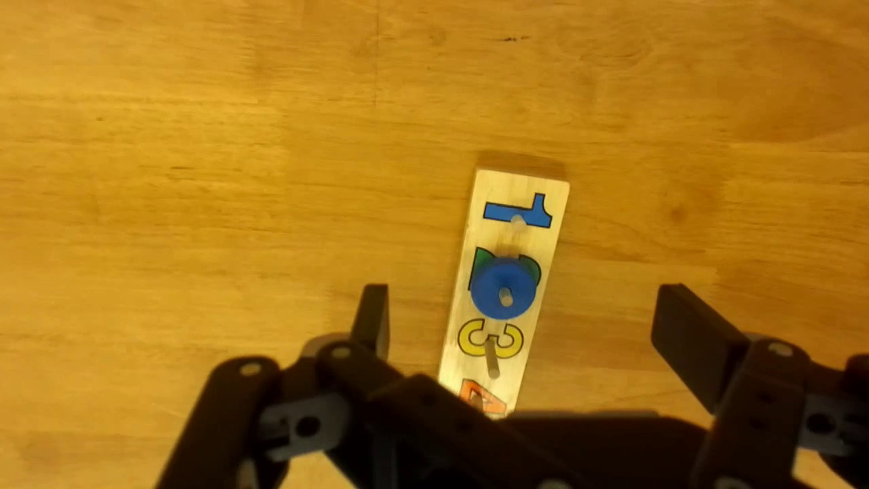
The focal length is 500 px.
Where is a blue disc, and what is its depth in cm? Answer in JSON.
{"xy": [505, 274], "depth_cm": 29.0}
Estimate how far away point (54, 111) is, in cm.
27.3
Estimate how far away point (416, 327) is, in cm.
31.8
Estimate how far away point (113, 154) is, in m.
0.280
